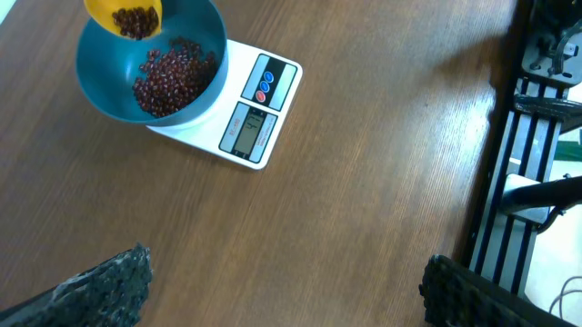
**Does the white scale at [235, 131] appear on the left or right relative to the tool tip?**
left

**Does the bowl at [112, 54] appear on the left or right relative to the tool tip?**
left

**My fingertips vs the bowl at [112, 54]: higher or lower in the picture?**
lower

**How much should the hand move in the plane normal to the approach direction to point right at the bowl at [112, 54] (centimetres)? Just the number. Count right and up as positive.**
-21.8, 3.5

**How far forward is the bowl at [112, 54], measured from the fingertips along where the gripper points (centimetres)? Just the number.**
30.7

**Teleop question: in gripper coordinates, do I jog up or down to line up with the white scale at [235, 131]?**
down

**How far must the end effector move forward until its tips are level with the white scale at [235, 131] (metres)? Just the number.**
0.284

